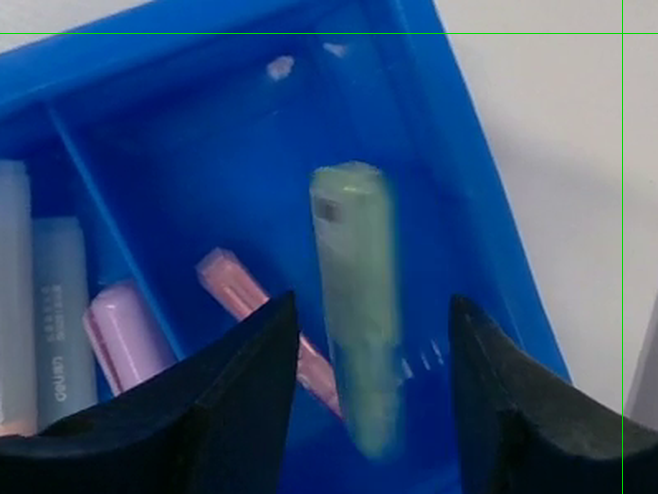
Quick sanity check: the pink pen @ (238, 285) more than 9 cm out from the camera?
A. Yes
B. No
A
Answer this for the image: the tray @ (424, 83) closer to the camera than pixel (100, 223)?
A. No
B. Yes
B
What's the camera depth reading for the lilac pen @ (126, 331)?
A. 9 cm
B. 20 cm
B
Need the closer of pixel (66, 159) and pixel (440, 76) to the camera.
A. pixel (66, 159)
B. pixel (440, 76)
B
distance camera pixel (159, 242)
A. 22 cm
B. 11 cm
A
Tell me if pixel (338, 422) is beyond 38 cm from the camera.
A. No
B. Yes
A
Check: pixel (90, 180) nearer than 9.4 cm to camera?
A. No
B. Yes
A
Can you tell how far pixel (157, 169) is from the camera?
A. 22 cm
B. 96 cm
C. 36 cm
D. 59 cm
A
